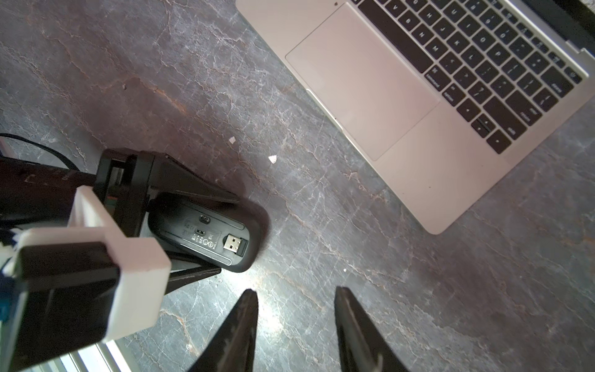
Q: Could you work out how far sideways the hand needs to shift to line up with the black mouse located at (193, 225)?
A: Left: 0.094 m
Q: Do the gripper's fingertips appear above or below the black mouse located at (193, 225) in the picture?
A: Below
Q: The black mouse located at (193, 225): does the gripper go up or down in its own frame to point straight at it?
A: Down
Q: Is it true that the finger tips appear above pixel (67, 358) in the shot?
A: Yes
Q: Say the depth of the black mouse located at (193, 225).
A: 0.192 m
